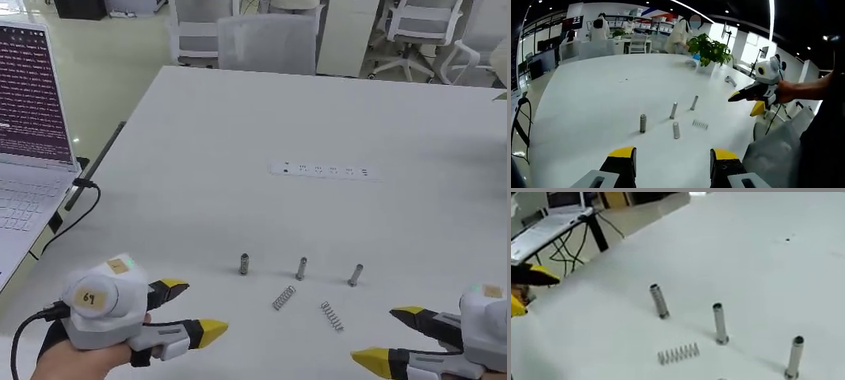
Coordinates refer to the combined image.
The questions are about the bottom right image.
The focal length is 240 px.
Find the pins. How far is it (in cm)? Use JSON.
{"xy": [719, 325], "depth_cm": 28.0}
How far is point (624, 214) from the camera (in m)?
4.39
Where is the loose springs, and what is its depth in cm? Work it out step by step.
Location: (677, 352)
Edge pixels: (657, 360), (699, 348)
Apparent size = √((699 - 657)² + (360 - 348)²) = 44 px
True size ≈ 5.6 cm
Distance = focal length · true size / apparent size = 240 · 5.6 / 44 = 30.5 cm
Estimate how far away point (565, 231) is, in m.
0.54
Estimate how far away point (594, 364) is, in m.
0.34
